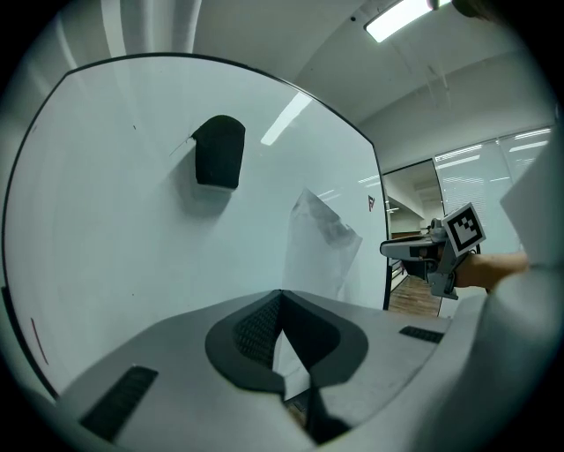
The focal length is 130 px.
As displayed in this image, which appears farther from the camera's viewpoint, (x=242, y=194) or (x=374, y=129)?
(x=374, y=129)

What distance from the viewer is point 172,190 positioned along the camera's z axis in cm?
14.6

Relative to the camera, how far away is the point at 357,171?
386 millimetres

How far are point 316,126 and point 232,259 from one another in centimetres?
37.7

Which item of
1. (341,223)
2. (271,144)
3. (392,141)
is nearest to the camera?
(271,144)

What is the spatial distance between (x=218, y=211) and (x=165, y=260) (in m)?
0.10

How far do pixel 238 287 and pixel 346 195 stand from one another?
33.4 centimetres

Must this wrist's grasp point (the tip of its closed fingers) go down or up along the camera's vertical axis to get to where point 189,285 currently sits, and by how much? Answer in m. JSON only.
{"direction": "down", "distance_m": 0.026}

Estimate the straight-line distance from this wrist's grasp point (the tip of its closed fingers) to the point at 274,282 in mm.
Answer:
111

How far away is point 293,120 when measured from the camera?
0.860ft

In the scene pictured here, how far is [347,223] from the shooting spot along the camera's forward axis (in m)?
0.32

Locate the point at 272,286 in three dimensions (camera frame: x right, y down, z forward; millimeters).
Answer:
(-16, 99, 209)

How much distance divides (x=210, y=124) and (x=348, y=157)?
0.39 metres

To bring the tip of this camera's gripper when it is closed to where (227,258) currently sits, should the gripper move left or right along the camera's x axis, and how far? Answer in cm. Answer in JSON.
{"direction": "left", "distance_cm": 8.5}

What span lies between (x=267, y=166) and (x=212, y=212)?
12.1 cm

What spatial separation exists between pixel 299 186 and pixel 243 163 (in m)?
0.11

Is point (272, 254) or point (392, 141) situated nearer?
point (272, 254)

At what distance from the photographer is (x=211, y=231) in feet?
0.56

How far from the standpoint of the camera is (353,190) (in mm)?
359

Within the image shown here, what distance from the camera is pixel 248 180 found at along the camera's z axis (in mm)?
202

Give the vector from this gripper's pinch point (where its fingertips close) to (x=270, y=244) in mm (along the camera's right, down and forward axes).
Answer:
(-26, -25, 104)

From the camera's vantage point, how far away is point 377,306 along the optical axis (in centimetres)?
41.8

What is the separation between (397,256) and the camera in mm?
204

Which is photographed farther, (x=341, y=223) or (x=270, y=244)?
(x=341, y=223)

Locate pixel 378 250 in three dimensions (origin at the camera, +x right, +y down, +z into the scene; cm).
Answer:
(35.3, 8.8, 42.4)

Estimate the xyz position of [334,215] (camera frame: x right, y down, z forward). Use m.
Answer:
(0.120, -0.024, 0.293)

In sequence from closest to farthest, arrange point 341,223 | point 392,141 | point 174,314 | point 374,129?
point 174,314 → point 341,223 → point 392,141 → point 374,129
